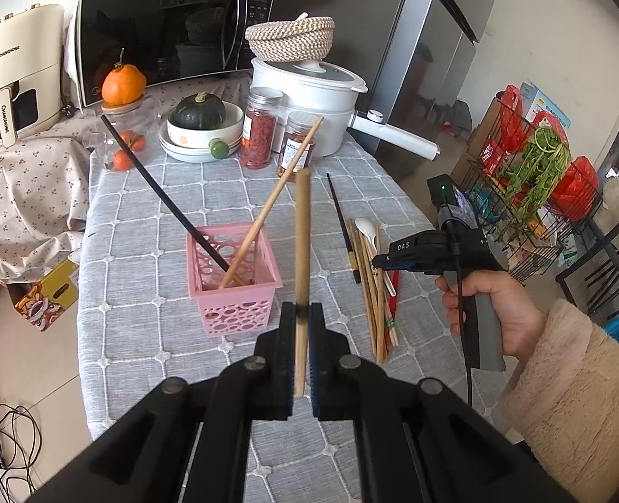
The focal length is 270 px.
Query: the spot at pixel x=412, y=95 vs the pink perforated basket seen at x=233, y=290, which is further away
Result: spot at pixel x=412, y=95
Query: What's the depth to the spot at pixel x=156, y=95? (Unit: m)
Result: 0.441
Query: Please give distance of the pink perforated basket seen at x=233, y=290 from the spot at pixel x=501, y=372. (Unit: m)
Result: 0.402
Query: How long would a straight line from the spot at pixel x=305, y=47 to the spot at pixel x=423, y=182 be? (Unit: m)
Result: 1.062
